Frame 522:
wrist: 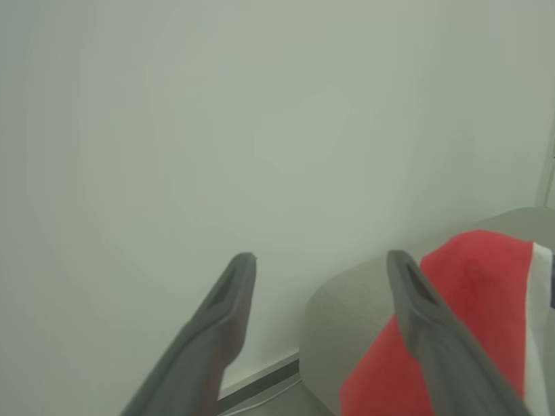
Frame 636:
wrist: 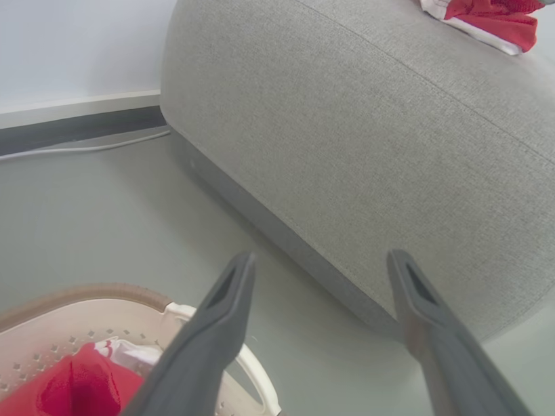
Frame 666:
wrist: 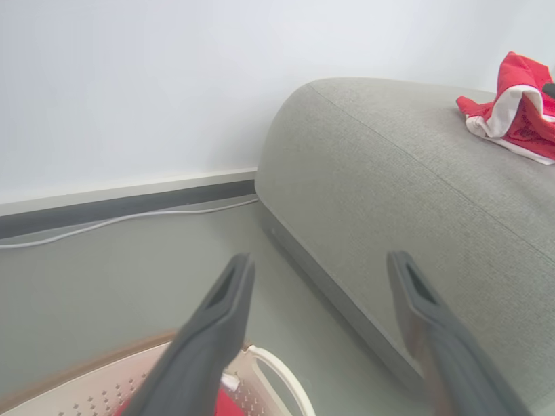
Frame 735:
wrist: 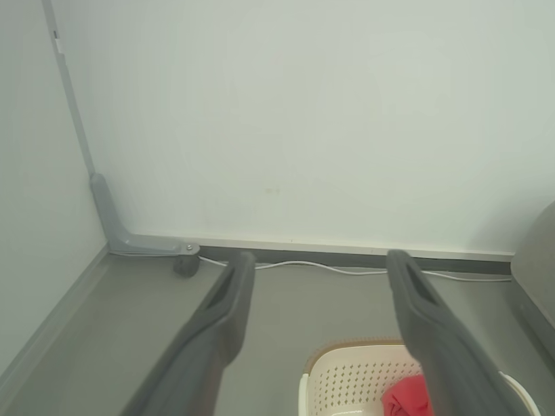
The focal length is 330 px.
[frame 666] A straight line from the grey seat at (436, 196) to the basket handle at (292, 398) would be 10.6 inches long.
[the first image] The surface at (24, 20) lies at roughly 18.3 inches from the camera.
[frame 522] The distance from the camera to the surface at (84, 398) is 23.7 inches.
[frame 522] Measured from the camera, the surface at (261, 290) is 30.0 inches away.
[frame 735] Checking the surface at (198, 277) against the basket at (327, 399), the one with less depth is the basket at (327, 399).
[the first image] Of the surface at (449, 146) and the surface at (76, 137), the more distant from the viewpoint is the surface at (449, 146).
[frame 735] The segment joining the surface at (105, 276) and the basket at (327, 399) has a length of 24.4 inches.
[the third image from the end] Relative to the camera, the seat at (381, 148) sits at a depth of 12.2 inches.
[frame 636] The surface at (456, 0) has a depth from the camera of 13.4 inches.
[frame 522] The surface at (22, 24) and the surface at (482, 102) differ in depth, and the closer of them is the surface at (22, 24).
